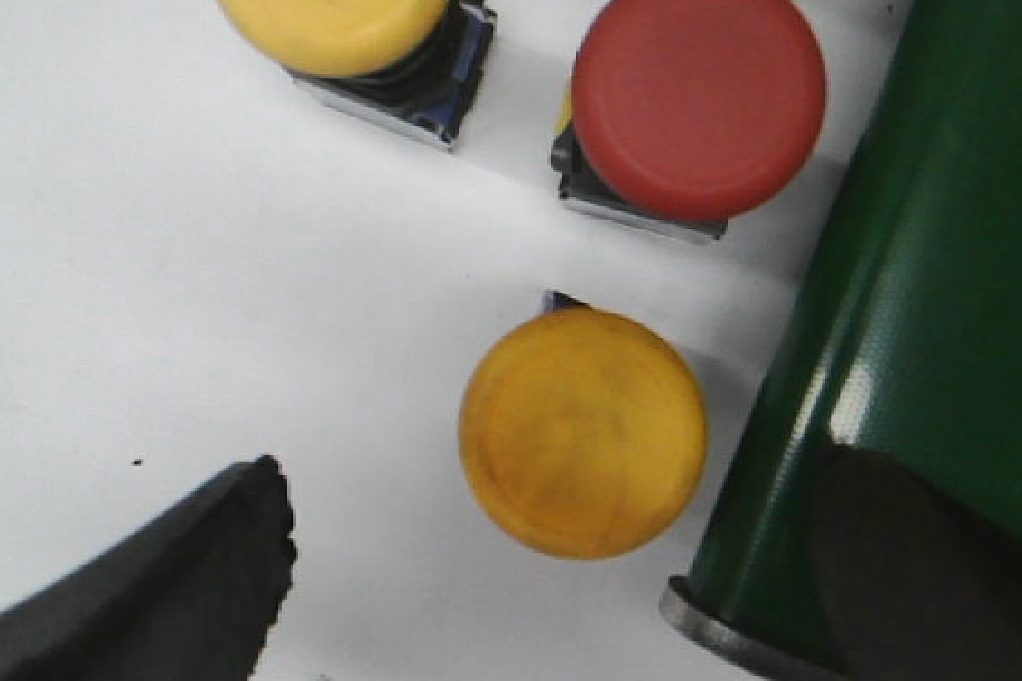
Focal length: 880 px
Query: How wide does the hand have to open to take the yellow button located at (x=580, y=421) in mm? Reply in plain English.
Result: Looks like 37 millimeters.
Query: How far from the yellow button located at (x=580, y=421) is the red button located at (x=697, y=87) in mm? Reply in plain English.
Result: Around 53 millimeters, point to point.
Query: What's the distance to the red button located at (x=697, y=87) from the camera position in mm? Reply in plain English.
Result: 132 millimeters, roughly.
